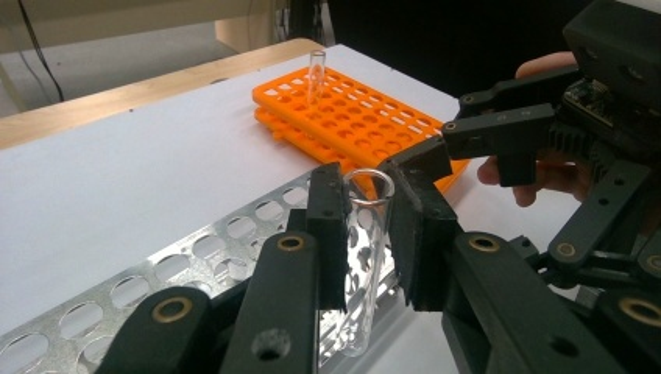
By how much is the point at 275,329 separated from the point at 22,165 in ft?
1.35

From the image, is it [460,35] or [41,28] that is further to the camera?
[41,28]

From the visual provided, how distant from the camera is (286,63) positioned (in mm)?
570

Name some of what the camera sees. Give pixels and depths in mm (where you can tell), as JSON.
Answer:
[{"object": "silver metal rack", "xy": [195, 257], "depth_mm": 197}, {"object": "clear glass test tube", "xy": [364, 264]}]

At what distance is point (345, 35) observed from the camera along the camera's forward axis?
4.777 ft

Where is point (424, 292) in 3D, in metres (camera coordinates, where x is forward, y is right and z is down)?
(0.080, 0.022, 0.025)

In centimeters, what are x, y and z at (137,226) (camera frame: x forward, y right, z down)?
(29.7, -17.0, 3.5)

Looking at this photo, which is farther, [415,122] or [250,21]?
[250,21]

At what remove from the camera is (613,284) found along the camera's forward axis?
107 millimetres

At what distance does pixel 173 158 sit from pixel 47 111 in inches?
8.35

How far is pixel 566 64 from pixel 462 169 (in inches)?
7.10

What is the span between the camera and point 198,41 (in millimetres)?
2172

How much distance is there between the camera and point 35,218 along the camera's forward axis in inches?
11.44

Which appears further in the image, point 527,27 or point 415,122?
point 527,27

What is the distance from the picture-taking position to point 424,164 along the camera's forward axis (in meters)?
0.17

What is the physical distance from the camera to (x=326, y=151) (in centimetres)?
36.8

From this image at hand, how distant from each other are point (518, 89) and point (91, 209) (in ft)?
1.14

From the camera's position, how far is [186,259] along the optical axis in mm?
196
